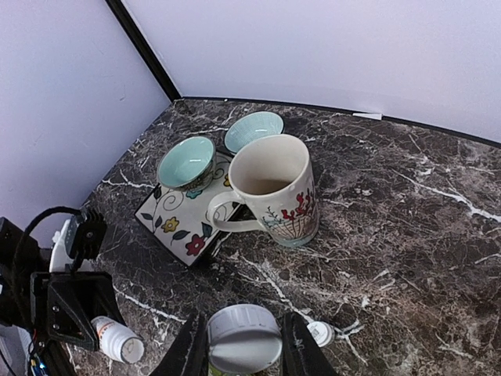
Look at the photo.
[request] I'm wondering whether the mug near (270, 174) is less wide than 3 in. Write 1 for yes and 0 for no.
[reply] 0
